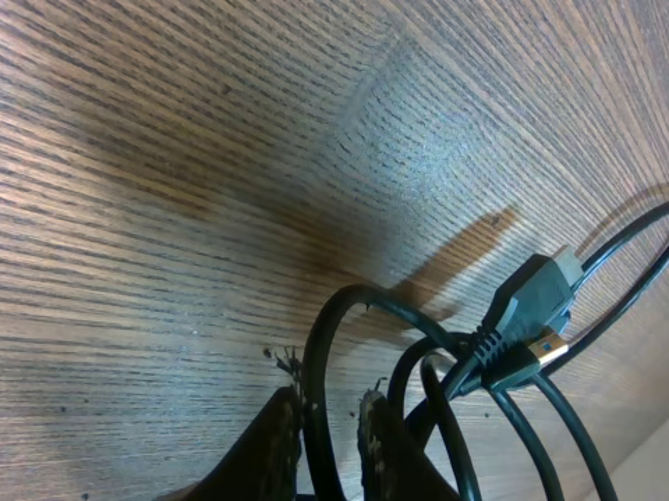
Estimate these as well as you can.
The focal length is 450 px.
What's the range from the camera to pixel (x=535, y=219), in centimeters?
about 17.0 cm
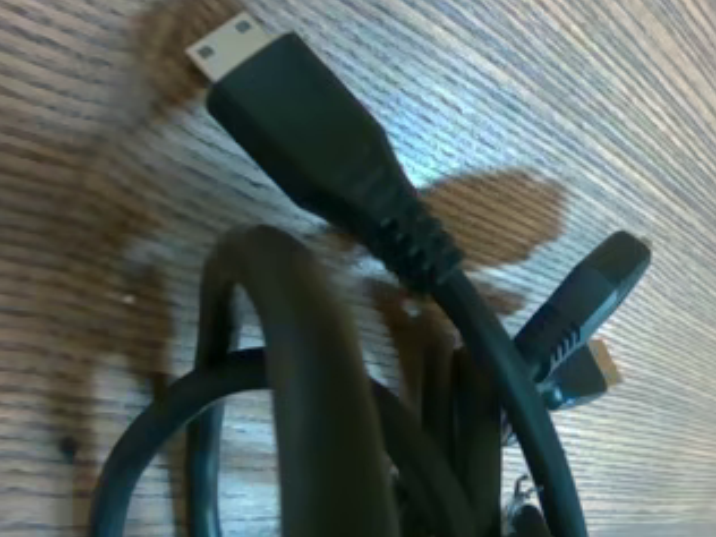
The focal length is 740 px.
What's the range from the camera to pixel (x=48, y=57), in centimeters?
about 9.5 cm
